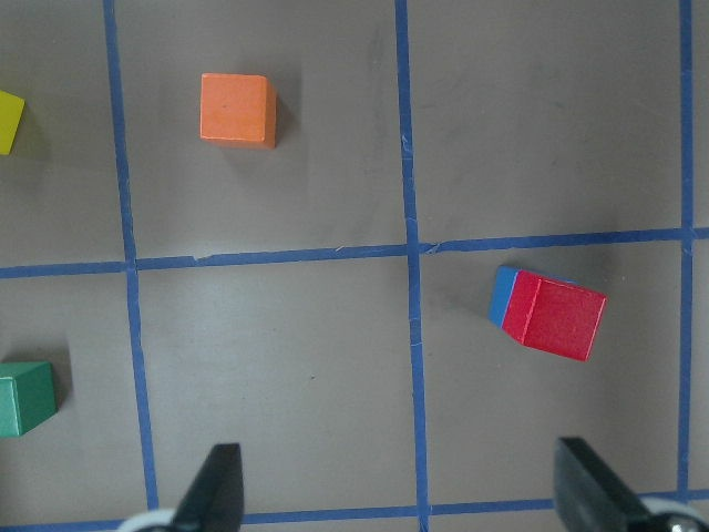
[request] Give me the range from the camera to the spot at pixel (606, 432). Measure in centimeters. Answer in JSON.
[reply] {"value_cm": 46.3}
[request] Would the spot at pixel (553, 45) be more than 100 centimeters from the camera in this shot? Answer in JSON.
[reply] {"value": false}
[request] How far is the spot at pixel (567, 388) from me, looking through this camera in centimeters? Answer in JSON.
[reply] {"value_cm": 45.9}
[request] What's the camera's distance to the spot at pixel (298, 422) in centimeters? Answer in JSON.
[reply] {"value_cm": 46.1}
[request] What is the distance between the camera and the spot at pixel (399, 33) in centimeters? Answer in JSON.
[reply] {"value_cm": 42.8}
